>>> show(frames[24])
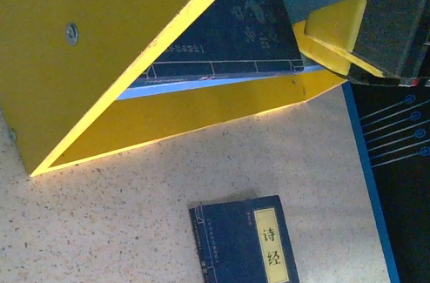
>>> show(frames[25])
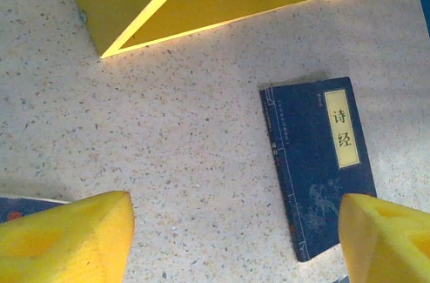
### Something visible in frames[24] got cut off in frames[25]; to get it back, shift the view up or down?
up

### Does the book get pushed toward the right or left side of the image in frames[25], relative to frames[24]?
right

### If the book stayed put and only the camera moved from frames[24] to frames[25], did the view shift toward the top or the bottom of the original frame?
the bottom

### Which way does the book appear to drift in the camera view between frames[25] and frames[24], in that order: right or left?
left

